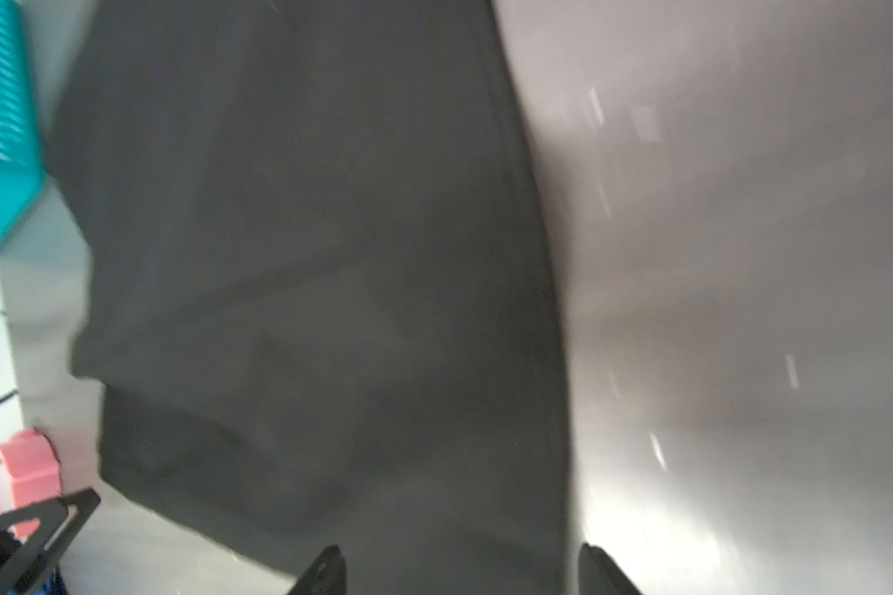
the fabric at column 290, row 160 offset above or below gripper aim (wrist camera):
Up 7.4 centimetres
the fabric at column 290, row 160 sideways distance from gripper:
Left 8.6 centimetres
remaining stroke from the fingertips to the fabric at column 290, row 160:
16.0 centimetres
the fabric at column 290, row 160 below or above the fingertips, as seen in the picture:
Above
